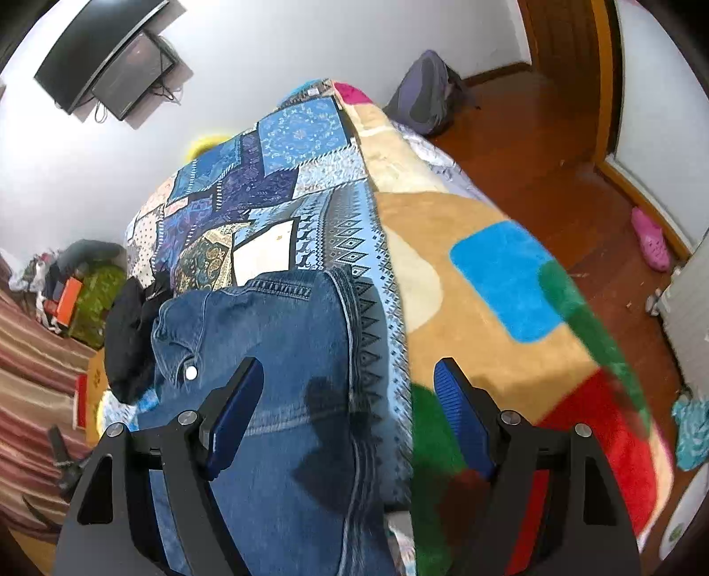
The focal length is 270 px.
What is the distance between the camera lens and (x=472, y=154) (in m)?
1.026

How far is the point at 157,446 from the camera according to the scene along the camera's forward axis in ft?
0.179

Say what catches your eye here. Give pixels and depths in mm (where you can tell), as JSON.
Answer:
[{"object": "pink shoe", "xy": [650, 239]}, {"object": "bedspread", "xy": [284, 177], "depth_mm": 487}, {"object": "jeans", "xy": [275, 346], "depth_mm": 210}, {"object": "grey backpack", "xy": [426, 92], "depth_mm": 1004}, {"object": "fleece blanket", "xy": [510, 310], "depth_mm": 171}]

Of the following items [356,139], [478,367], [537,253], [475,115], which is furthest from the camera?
[475,115]

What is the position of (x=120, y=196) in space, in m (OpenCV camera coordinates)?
(-1.326, -0.532, 1.071)

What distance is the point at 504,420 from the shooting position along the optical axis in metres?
0.069

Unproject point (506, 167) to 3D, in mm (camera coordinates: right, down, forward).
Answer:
(624, -493, 922)

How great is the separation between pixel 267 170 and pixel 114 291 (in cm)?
149.1

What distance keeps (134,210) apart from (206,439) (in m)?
1.747

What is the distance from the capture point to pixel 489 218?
239 millimetres

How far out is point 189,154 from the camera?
3.690ft

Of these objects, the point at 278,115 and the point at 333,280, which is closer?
the point at 333,280

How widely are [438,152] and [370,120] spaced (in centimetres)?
17.1

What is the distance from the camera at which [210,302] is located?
10.87 inches

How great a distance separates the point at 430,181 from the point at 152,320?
0.533 metres

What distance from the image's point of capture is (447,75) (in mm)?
935

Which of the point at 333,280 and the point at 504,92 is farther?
the point at 504,92

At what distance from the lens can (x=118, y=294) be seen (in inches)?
19.60
